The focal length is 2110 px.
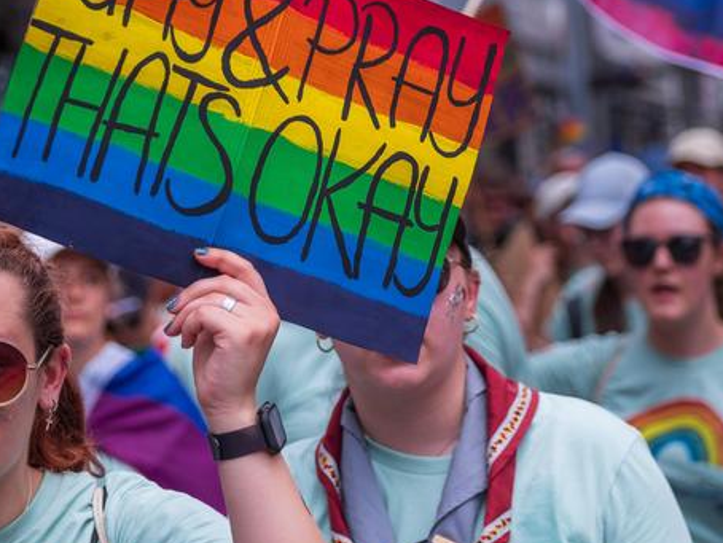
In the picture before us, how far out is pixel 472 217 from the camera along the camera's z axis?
544 inches

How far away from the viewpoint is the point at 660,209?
5630mm

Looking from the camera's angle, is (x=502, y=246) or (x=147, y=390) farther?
(x=502, y=246)

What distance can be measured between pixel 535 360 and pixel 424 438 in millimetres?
2068

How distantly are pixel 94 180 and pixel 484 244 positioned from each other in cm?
979

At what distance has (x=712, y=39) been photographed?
6.64 m

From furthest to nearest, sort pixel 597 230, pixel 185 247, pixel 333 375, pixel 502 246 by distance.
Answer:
1. pixel 502 246
2. pixel 597 230
3. pixel 333 375
4. pixel 185 247

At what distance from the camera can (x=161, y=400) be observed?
5.55 metres

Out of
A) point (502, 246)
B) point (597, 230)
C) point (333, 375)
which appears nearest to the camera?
point (333, 375)

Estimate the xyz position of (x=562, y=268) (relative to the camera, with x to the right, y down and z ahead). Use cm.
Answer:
(104, -2, 1092)

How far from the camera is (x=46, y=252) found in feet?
17.8

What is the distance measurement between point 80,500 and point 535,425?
841 millimetres

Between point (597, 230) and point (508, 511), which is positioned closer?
point (508, 511)

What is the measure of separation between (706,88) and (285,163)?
6359cm

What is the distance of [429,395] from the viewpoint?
3617 mm

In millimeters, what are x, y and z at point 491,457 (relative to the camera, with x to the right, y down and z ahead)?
(217, 313, 3560)

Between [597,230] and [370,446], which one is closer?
[370,446]

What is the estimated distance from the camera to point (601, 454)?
3568 mm

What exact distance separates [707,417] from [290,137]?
84.7 inches

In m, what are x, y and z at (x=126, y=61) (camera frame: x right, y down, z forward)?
(-0.37, -0.33, 3.27)

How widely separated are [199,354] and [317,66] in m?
0.61

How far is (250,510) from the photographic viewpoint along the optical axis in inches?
116

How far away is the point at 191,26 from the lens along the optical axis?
3.31m
